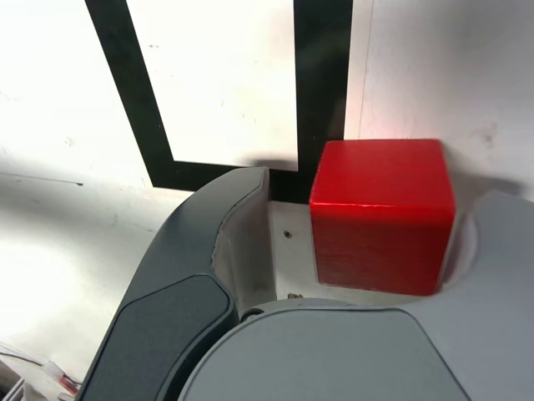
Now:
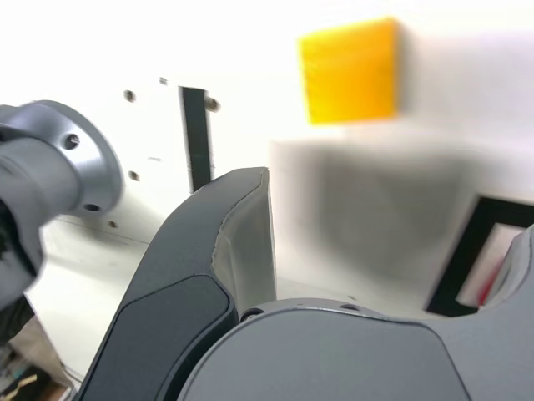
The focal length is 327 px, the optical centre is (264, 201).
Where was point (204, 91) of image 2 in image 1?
out of view
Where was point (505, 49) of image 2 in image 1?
out of view
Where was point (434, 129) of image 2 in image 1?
out of view
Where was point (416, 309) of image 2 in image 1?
[146, 184]
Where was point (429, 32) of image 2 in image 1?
out of view
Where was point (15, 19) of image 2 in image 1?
out of view
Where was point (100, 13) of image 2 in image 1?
out of view
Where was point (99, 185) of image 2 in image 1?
out of view
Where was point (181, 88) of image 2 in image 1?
out of view
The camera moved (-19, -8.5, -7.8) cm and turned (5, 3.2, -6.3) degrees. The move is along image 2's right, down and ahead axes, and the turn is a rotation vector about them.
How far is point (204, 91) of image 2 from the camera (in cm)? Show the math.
Match in image 1: out of view, so can't triangulate
Estimated depth ≈ 20.9 cm
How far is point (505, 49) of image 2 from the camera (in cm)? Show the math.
Match in image 1: out of view, so can't triangulate
Estimated depth ≈ 15.1 cm
